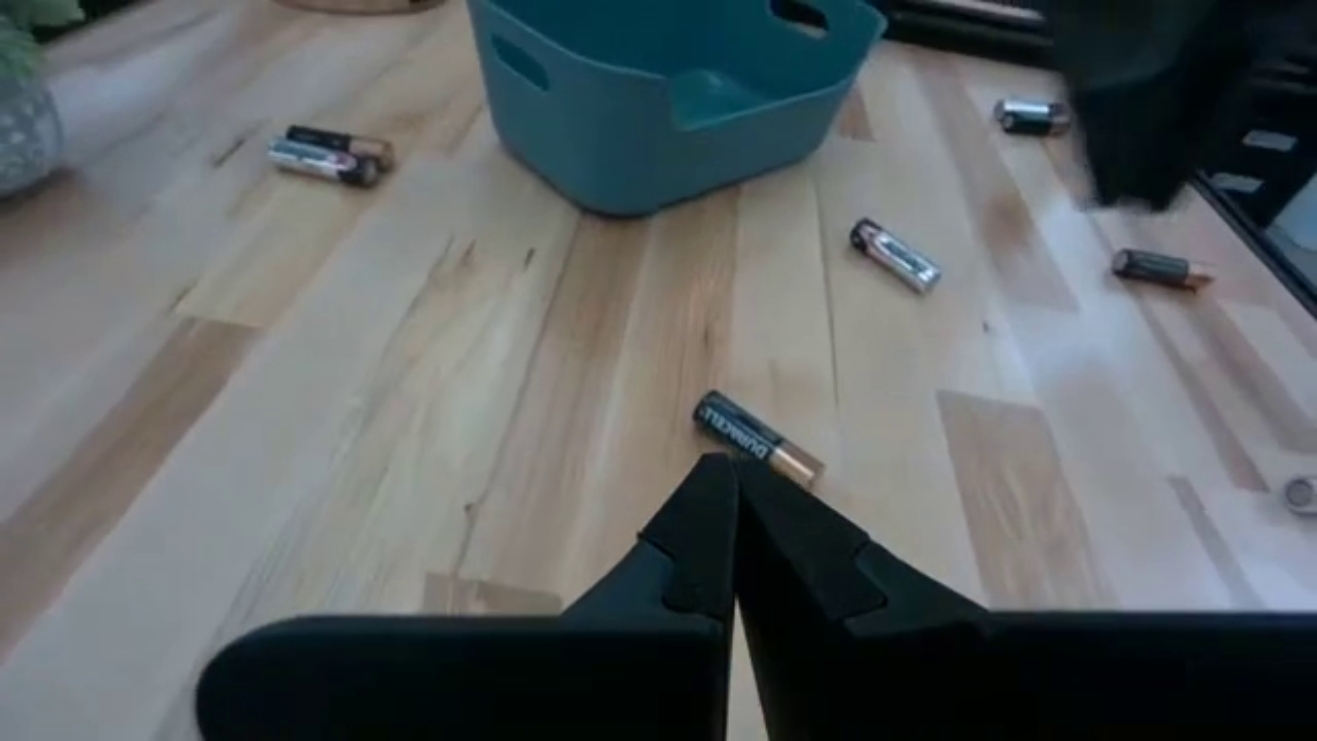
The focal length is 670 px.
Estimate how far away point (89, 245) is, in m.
0.264
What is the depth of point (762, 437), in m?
0.230
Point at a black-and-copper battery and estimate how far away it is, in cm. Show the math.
Location: (729, 422)
Endpoints: (700, 403), (812, 480)
Apparent size = sqrt((812 - 700)^2 + (480 - 403)^2) = 136 px
Real size: about 4.7 cm
Distance = focal length * real size / apparent size = 670 * 4.7 / 136 = 23.2 cm
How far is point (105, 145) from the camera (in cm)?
31.2
